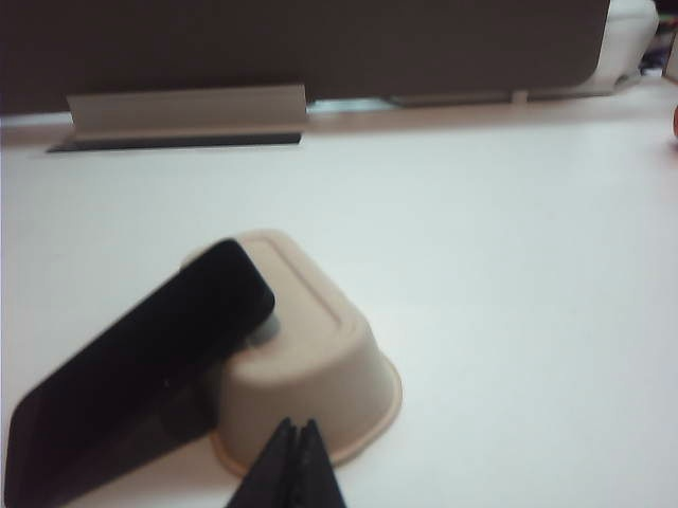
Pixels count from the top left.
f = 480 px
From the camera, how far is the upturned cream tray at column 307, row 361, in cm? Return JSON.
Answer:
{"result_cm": 24.2}
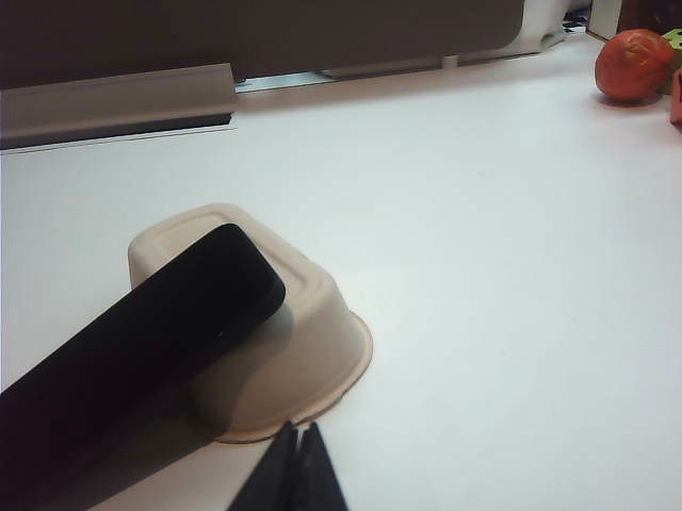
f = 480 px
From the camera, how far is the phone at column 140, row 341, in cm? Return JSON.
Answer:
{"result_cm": 23.1}
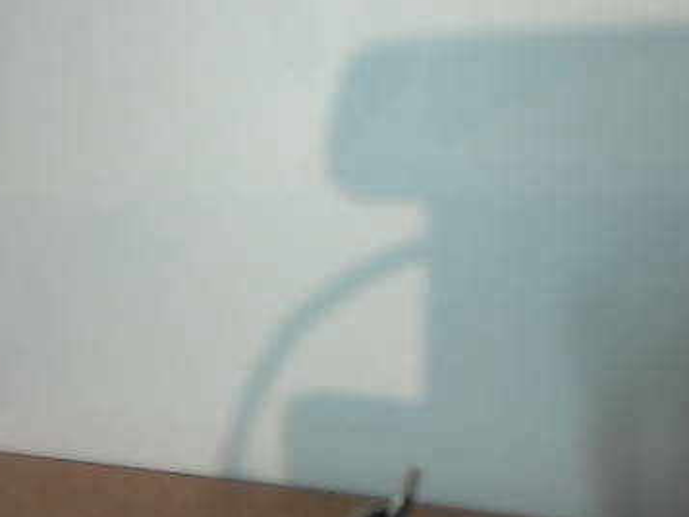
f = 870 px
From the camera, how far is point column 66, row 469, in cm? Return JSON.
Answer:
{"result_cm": 19.7}
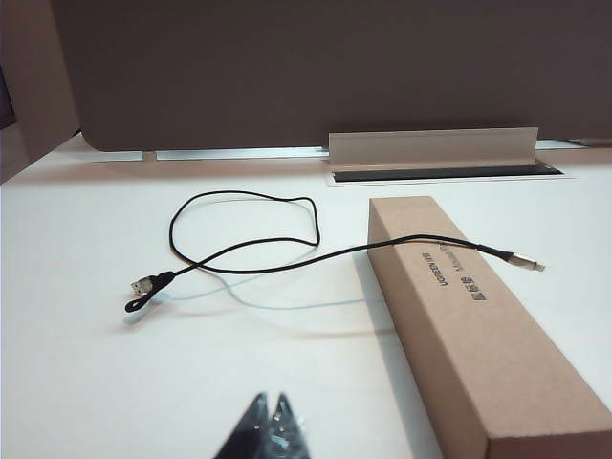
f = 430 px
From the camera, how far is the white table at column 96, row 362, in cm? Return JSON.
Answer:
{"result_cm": 33.5}
